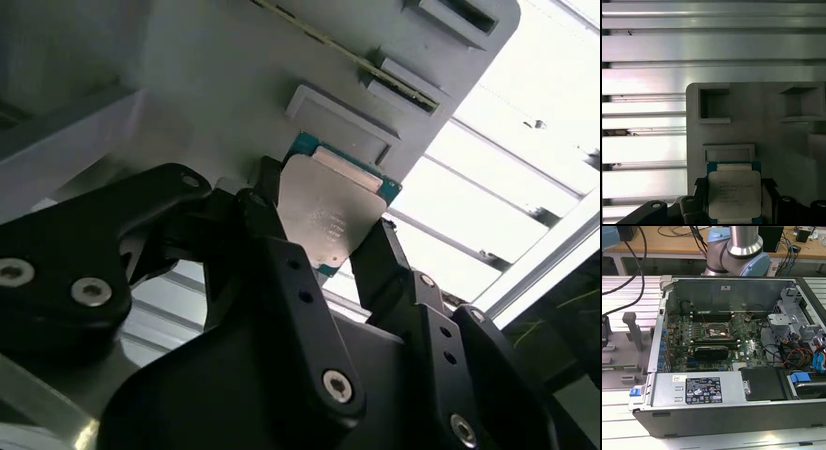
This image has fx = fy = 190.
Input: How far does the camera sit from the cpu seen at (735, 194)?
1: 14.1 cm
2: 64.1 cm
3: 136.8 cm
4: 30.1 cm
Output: 1
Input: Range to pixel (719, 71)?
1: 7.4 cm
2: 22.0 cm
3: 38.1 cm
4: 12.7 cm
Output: 2
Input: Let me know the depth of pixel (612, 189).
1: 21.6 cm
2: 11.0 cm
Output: 1
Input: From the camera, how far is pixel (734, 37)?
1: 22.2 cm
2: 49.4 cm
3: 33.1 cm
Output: 1
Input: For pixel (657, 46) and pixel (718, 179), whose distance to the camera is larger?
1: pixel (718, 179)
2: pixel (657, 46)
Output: 2
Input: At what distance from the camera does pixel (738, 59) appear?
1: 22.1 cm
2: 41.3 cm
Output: 1
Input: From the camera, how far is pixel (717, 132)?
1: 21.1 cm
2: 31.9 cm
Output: 1
